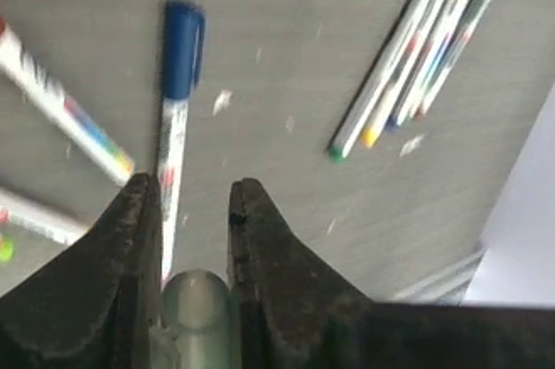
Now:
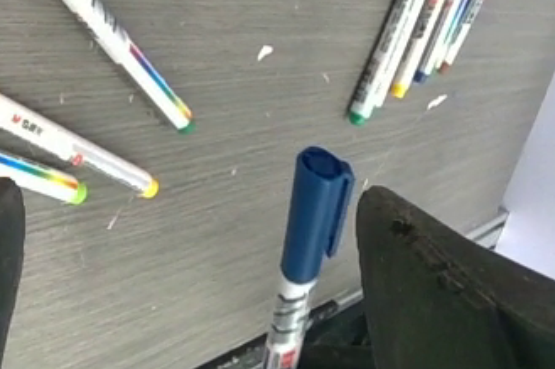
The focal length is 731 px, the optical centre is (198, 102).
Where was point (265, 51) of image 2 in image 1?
[223, 99]
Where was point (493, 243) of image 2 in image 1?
[466, 277]
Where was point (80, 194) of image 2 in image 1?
[5, 252]
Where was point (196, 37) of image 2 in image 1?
[144, 87]
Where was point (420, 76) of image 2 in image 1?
[395, 120]
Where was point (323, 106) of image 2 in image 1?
[285, 153]
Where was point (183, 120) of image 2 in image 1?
[123, 173]
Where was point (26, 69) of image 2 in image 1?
out of view
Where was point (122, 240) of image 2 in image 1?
hidden
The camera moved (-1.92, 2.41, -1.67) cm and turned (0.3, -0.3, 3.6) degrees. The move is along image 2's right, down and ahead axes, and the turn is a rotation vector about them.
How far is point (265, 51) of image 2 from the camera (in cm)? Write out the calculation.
Match in image 1: (223, 99)
Lens distortion: small
Without the rotation = (223, 99) rotated by (-0.3, 0.3, -3.6) degrees = (227, 101)
Shift in y = 101 - 51 = 50 px
Pixels from centre = 101 - 102 = -1 px
Depth = (focal length * move down - pixels from centre * move ahead) / shift = (731 * 2.41 - (-1) * (-1.67)) / 50 = (1761.71 - 1.67) / 50 = 1760.04 / 50 = 35.2 cm
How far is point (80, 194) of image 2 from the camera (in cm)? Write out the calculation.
Match in image 1: (5, 252)
Lens distortion: small
Without the rotation = (5, 252) rotated by (-0.3, 0.3, -3.6) degrees = (19, 267)
Shift in y = 267 - 194 = 73 px
Pixels from centre = 267 - 102 = 165 px
Depth = (focal length * move down - pixels from centre * move ahead) / shift = (731 * 2.41 - 165 * (-1.67)) / 73 = (1761.71 - (-275.55)) / 73 = 2037.26 / 73 = 27.9 cm
